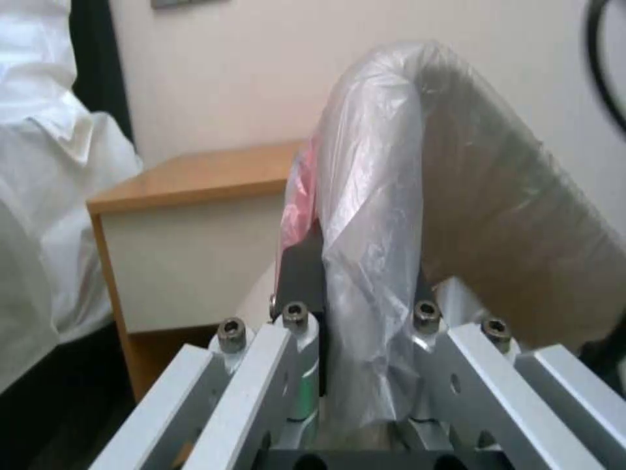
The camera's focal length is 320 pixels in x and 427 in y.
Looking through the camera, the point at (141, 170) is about 76.5 cm away.
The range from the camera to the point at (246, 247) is 46.2 cm.
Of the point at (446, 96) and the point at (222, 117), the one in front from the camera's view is the point at (446, 96).
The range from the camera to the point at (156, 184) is 48.7 cm.
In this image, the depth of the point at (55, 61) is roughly 55.6 cm.
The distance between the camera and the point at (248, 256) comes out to 46.7 cm.
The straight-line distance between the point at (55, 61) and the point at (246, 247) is 44.1 cm.
